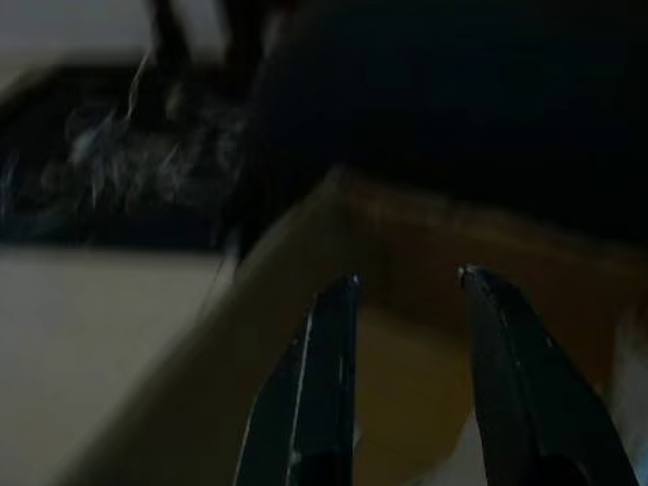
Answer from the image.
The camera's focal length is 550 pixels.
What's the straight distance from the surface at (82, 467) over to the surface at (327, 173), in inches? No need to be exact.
11in
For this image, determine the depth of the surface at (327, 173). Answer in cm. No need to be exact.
47cm
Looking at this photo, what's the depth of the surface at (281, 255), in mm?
415mm
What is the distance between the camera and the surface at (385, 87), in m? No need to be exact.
0.43m
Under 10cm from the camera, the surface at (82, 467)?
no
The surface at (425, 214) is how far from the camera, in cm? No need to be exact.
42cm
